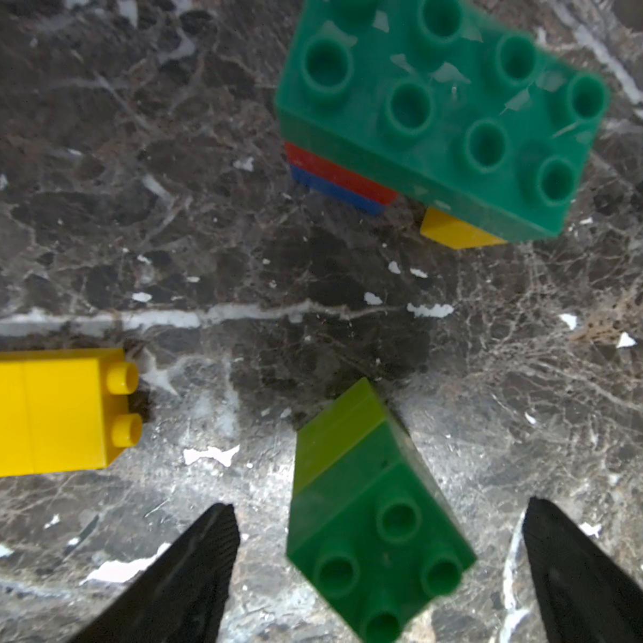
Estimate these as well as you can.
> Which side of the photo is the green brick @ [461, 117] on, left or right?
right
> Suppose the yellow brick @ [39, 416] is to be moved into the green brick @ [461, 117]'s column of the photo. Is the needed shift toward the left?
no
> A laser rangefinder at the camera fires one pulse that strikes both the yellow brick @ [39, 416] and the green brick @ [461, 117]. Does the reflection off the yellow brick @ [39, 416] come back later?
yes
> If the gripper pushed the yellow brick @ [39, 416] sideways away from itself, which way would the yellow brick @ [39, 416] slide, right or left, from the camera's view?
left
